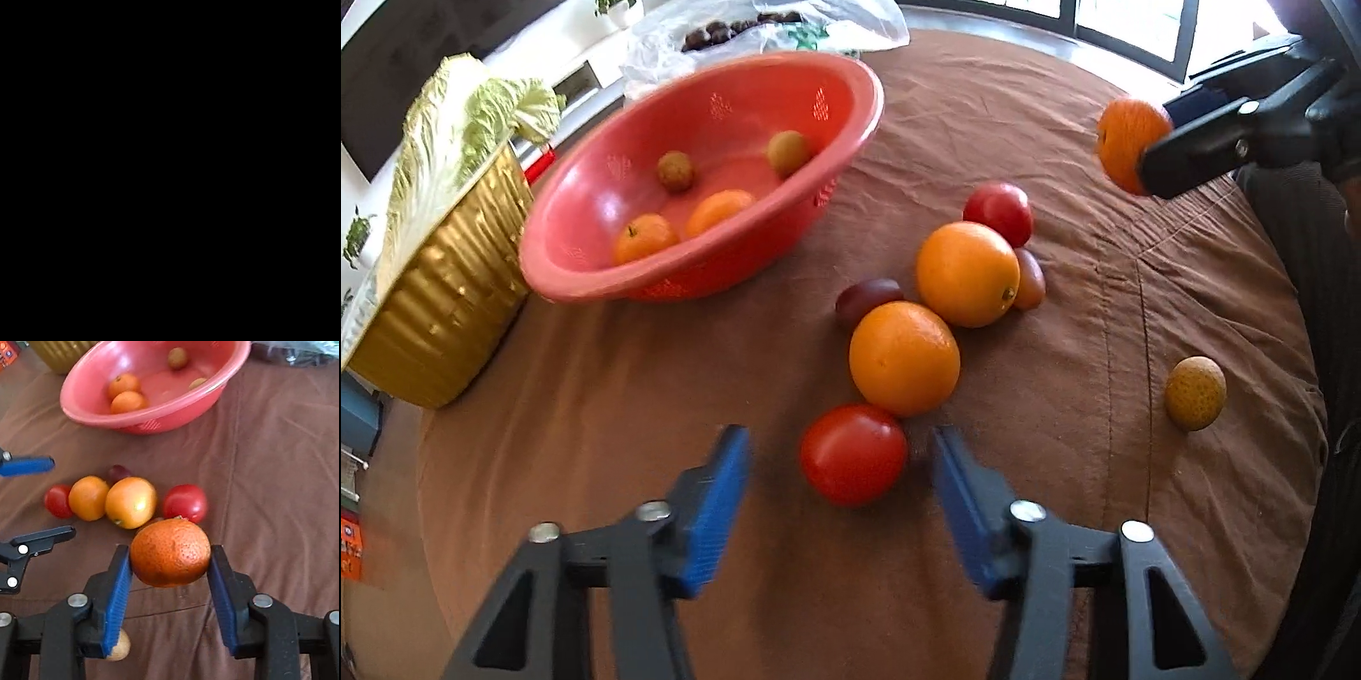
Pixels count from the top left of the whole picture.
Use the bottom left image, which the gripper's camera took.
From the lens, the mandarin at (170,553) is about 11 cm away.
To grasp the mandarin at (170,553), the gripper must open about 4 cm.
